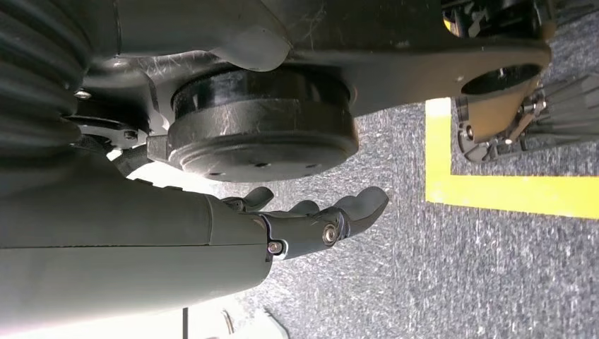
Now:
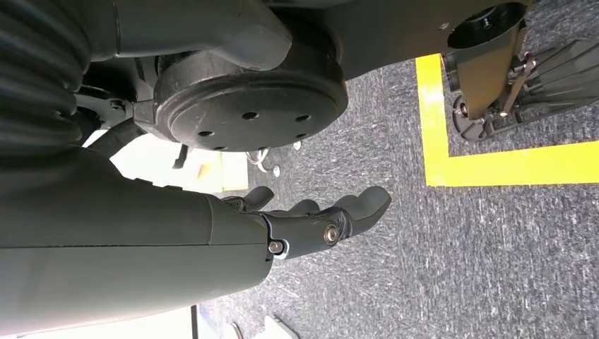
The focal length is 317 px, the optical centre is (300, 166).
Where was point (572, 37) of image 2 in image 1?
[584, 71]
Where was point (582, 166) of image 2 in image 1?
[581, 200]
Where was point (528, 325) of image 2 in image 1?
out of view
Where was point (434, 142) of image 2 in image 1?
[437, 158]
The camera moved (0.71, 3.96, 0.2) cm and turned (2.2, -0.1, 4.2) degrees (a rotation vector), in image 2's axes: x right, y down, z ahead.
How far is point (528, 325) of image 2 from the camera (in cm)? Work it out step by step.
In image 1: out of view, so can't triangulate
Estimated depth ≈ 54.5 cm
